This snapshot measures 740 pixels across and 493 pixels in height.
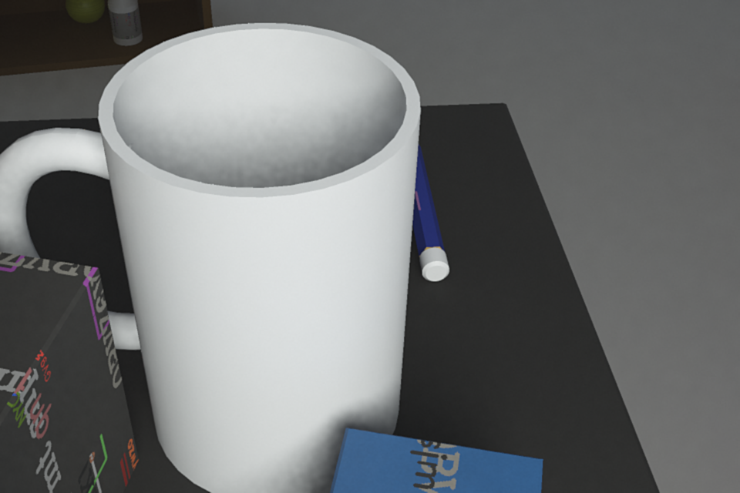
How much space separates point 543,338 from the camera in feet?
0.982

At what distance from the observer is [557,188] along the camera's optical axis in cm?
176.5

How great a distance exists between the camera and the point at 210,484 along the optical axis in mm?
251

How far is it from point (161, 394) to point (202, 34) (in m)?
0.089

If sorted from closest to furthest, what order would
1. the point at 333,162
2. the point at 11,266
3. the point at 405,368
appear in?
the point at 11,266 → the point at 333,162 → the point at 405,368

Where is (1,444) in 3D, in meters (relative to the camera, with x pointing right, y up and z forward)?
(-0.069, -0.037, 0.183)

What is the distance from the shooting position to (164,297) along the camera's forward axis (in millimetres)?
212

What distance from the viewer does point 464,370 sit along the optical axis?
0.947 feet

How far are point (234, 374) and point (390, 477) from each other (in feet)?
0.136

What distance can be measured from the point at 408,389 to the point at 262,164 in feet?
0.256

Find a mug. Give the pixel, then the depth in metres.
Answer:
[253, 269], 0.198 metres

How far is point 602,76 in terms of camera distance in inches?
81.35

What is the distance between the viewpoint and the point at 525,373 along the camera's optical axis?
0.288 metres

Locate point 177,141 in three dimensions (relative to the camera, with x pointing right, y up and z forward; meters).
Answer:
(-0.048, 0.026, 0.244)

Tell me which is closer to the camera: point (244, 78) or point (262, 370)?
point (262, 370)

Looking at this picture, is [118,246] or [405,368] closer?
[405,368]

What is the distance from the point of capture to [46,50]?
2.050 m

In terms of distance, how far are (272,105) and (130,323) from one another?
69 millimetres
